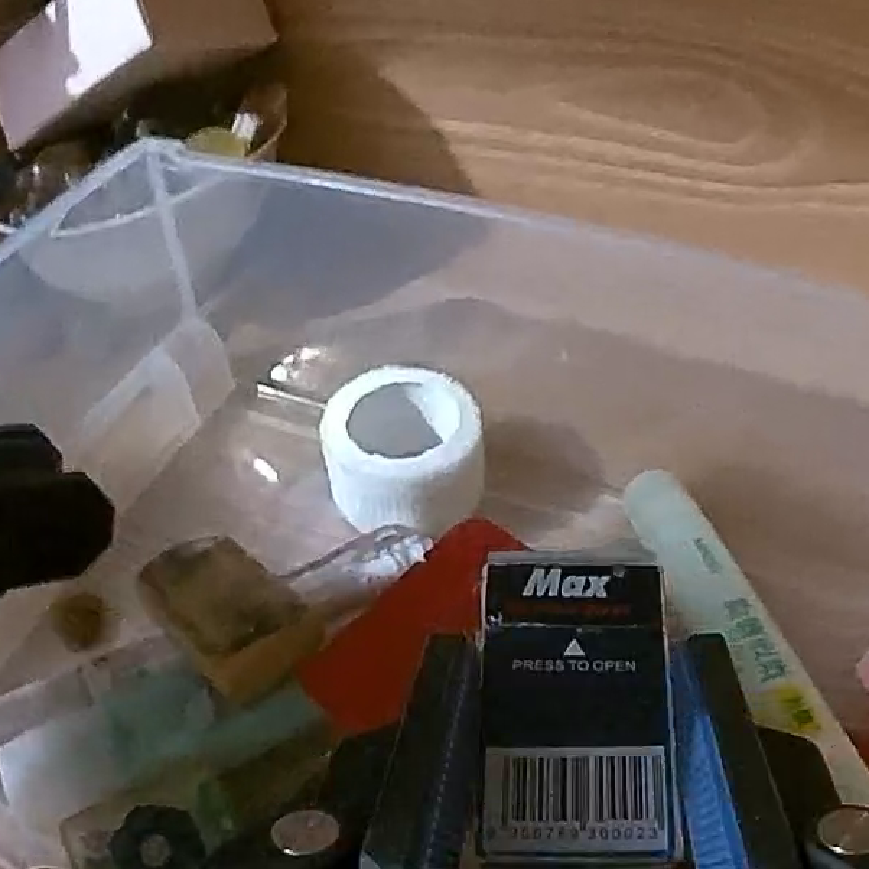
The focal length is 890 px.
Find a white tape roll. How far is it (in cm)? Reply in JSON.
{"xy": [402, 433], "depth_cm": 21.2}
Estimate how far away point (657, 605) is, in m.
0.130
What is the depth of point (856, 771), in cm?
12.9
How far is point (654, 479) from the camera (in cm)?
20.7
